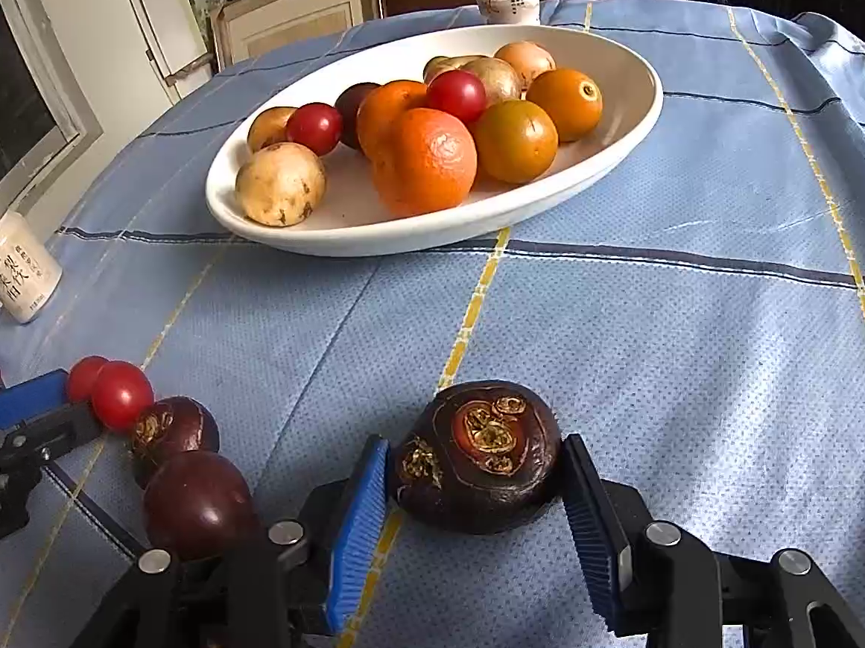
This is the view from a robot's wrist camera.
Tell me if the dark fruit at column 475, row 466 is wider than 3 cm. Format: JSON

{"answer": true}

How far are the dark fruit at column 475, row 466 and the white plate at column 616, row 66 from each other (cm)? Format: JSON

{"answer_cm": 23.9}

